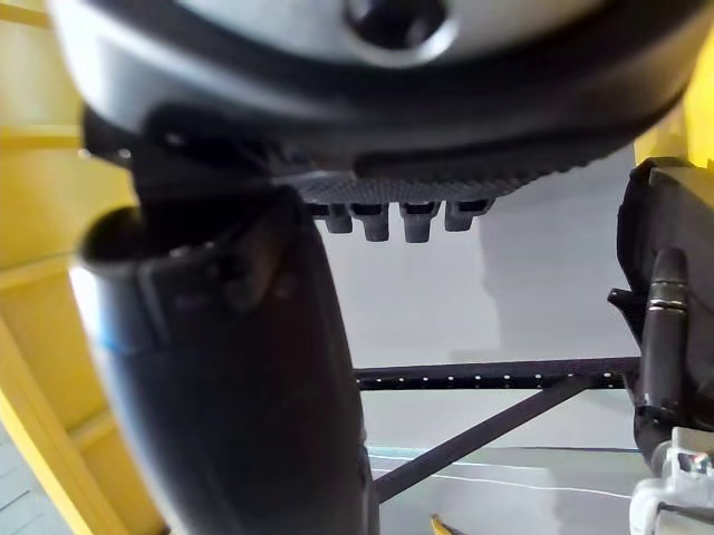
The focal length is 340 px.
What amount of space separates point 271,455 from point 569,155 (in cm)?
7.5

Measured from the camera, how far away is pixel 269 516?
0.200ft

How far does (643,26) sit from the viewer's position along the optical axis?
0.045 m

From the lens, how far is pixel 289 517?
0.063m

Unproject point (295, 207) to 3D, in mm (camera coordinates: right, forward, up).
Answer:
(-12, 60, 12)

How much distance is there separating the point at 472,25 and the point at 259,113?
0.032 metres

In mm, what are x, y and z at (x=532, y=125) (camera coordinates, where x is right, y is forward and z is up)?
(27, 54, 24)

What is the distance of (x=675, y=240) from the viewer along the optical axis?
0.268 metres

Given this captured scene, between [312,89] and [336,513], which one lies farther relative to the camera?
[336,513]

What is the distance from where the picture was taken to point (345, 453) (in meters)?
0.069

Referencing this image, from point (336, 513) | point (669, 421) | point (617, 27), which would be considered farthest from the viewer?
point (669, 421)

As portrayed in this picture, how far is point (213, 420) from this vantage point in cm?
5.1

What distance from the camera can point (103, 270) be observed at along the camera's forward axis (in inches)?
1.75

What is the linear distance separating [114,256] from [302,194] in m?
0.039

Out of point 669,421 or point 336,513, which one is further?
point 669,421

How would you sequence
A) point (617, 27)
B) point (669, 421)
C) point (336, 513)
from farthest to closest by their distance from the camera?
point (669, 421), point (336, 513), point (617, 27)

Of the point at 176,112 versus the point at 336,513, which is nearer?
the point at 176,112

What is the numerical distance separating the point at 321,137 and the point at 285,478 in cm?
5.9

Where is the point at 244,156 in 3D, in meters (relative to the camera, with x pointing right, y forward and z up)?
(-0.020, 0.056, 0.020)

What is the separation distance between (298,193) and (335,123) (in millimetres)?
17

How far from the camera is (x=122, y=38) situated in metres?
0.045

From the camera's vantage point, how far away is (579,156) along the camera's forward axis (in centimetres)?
6.1
